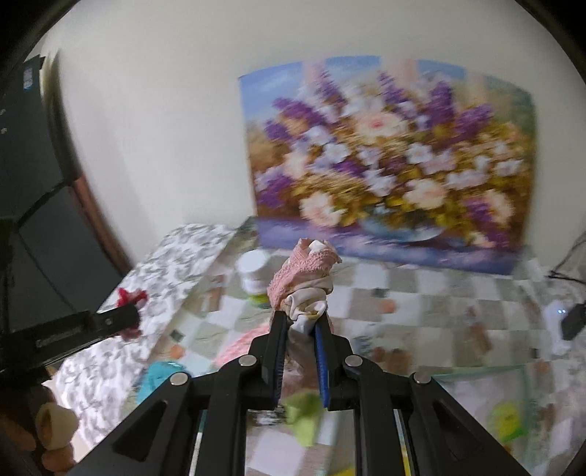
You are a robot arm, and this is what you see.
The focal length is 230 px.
(1) Can you tell how far the lime green cloth seen at (304, 410) is from the camera? Answer in a sentence.
Solution: The depth is 24.7 cm.
(2) Which one is more distant from the lens: point (265, 389) or the pink-and-white striped cloth seen at (238, 346)? Tell me briefly.
Solution: The pink-and-white striped cloth seen at (238, 346), I'd say.
(3) Please report the distance between the lens and point (262, 423). Tell me briefly.
Solution: 22.8 cm or so.
(4) Point (121, 293) is it farther from camera than point (141, 107)? Yes or no?
Solution: no
(5) How far away does point (247, 388) sit from the point where this was shot? Answer in a sentence.
Solution: It's about 6.5 cm away.
(6) Estimate the distance that separates the pink-and-white striped cloth seen at (238, 346) and the lime green cloth seen at (304, 410). Answer in a sentence.
Solution: That's roughly 14.4 cm.
(7) What's the camera depth reading for point (431, 285)? Tell me briefly.
Solution: Close to 36.3 cm.
(8) Estimate depth: point (410, 293). Tell me briefly.
Solution: Around 36.0 cm.
